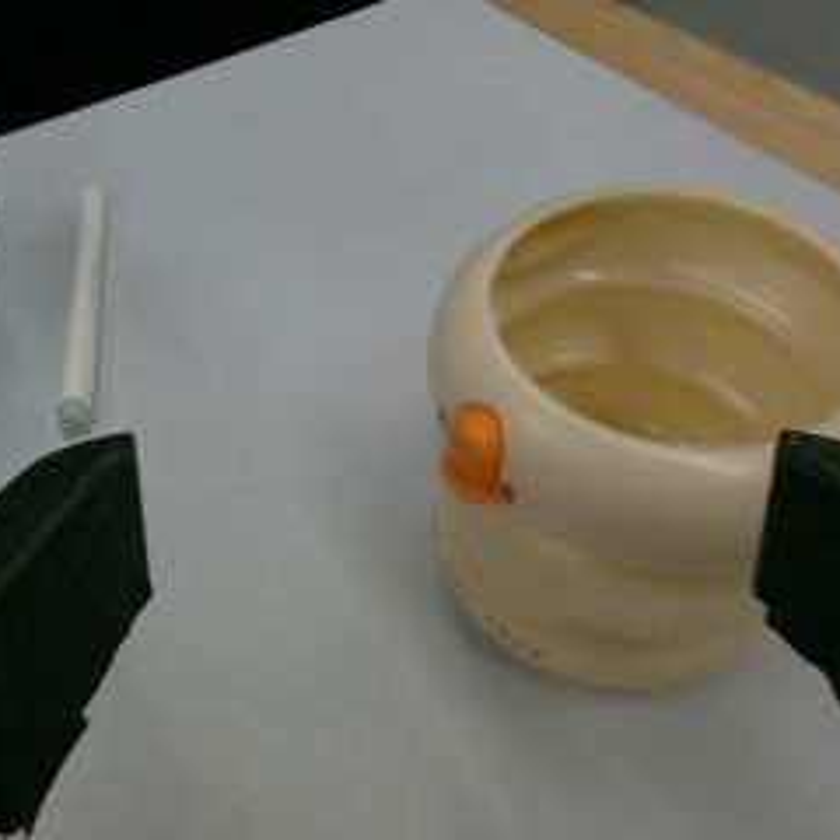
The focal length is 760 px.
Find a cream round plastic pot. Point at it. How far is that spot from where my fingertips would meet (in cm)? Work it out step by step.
Where the fingertips would meet: pixel (443, 463), depth ≈ 11.2 cm
Cream round plastic pot: pixel (659, 327), depth ≈ 21.0 cm
Forward = object depth - fingertip depth = 21.0 - 11.2 = 9.8 cm
Right of the fingertips ≈ 6.7 cm
Down from the fingertips ≈ -3.2 cm
Distance = √(forward² + right² + down²) = √(9.8² + 6.7² + (-3.2)²) = 12.3 cm
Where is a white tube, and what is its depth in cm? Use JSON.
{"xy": [82, 323], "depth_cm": 30.0}
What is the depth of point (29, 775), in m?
0.069
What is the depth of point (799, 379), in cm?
19.1
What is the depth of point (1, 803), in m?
0.066
